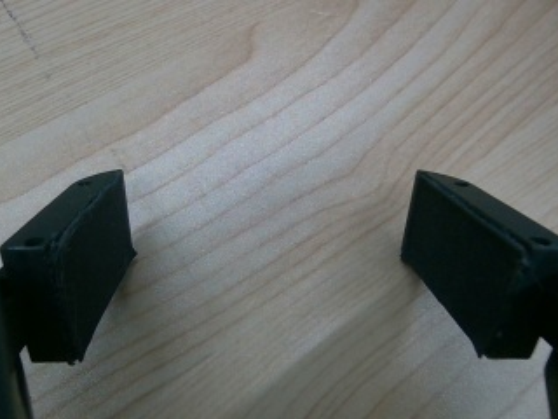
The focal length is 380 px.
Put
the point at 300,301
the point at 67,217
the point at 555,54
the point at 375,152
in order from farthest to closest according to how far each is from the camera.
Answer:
the point at 555,54, the point at 375,152, the point at 300,301, the point at 67,217

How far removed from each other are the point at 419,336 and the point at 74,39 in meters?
0.148

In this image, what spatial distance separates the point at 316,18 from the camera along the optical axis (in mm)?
145

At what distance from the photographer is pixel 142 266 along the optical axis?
10.1cm

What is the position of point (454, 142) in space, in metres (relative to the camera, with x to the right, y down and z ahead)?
(0.057, -0.022, 0.128)

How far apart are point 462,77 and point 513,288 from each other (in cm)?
9.4

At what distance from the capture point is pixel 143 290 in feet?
0.323

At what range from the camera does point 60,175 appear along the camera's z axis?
4.28 inches

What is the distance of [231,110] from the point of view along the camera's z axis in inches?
4.89

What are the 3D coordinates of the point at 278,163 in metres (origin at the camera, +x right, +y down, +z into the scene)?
(-0.001, -0.014, 0.118)

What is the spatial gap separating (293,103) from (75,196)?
7.8cm

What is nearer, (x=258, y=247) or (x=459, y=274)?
(x=459, y=274)

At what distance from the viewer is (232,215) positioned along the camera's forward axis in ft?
0.359

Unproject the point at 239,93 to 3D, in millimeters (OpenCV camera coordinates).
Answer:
(-13, -39, 127)

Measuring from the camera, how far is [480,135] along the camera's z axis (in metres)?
0.130

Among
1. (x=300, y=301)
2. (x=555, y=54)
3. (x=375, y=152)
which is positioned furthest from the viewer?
(x=555, y=54)

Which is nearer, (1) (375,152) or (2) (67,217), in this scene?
(2) (67,217)

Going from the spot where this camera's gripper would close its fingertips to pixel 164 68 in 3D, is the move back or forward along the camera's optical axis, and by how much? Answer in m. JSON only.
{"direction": "forward", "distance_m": 0.021}

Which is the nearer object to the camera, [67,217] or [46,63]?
[67,217]

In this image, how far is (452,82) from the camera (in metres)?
0.138

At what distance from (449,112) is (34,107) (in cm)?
13.8

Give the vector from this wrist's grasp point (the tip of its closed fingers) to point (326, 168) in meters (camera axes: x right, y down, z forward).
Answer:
(0.019, -0.008, 0.012)

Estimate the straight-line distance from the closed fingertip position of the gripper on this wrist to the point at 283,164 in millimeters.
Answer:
15

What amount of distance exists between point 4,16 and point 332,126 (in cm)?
12.7

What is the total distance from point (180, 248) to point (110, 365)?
0.112 feet

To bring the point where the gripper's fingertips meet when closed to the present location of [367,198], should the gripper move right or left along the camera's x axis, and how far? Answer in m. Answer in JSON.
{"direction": "right", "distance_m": 0.031}

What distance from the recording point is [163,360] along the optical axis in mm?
92
